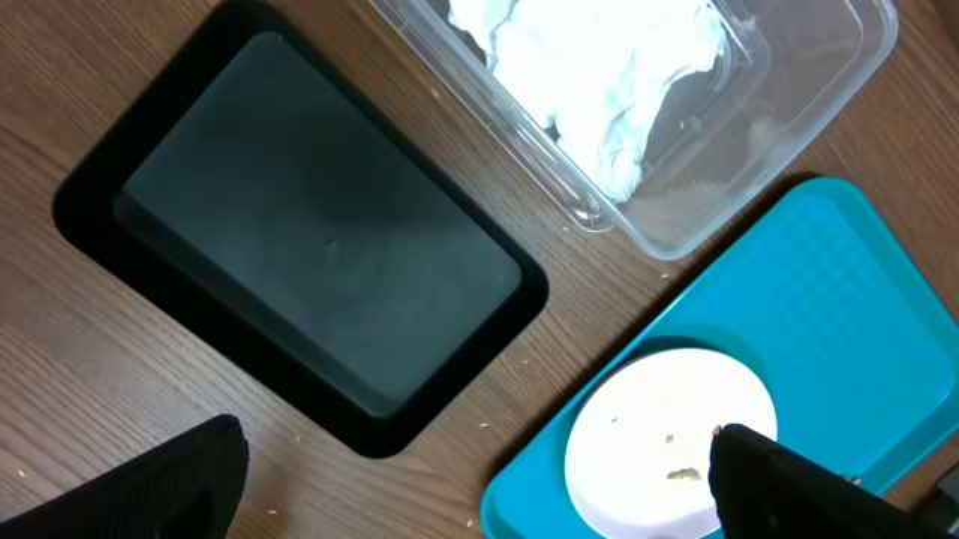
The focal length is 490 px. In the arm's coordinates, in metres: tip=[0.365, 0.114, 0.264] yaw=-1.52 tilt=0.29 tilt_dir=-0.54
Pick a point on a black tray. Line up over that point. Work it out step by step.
Black tray: pixel (255, 201)
Going straight down, the gripper lands at: (421, 237)
Gap right in the image ≈ -0.113 m
Gap up in the image ≈ 0.026 m
Image right, in the arm's axes = (cos(yaw), sin(yaw)) = (cos(-1.52), sin(-1.52)) = (0.051, -0.999)
Image up, in the arm's axes = (-sin(yaw), cos(yaw)) = (0.999, 0.051)
Move = gap right · image right + gap up · image up = -0.113 · (0.051, -0.999) + 0.026 · (0.999, 0.051) = (0.020, 0.114) m
New position = tip + move = (0.365, 0.114) + (0.020, 0.114) = (0.385, 0.228) m
Length of the move = √(0.020² + 0.114²) = 0.116 m
Already lined up (within 0.02 m)? 0.116 ≥ 0.02, so no
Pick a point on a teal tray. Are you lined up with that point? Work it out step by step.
Teal tray: pixel (814, 304)
Going straight down, the gripper lands at: (421, 237)
Gap right in the image ≈ 0.334 m
Gap up in the image ≈ -0.060 m
Image right, in the arm's axes = (cos(yaw), sin(yaw)) = (cos(-1.52), sin(-1.52)) = (0.051, -0.999)
Image up, in the arm's axes = (-sin(yaw), cos(yaw)) = (0.999, 0.051)
Move = gap right · image right + gap up · image up = 0.334 · (0.051, -0.999) + (-0.060) · (0.999, 0.051) = (-0.043, -0.337) m
New position = tip + move = (0.365, 0.114) + (-0.043, -0.337) = (0.322, -0.223) m
Length of the move = √((-0.043)² + (-0.337)²) = 0.340 m
Lined up (within 0.02 m)? 0.340 ≥ 0.02, so no
